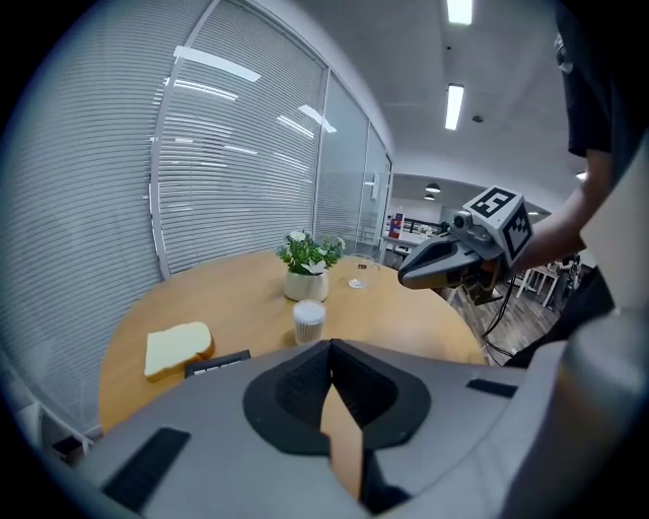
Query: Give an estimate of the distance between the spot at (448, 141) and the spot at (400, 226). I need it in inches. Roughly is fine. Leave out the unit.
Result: 125
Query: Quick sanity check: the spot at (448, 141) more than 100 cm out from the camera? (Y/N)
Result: Y
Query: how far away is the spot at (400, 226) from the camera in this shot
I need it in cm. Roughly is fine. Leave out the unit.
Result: 155
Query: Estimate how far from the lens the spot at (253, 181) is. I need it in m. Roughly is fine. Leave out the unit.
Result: 0.78
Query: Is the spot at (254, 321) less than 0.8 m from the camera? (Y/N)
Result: Y
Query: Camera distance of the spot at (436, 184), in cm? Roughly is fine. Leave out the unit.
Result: 347
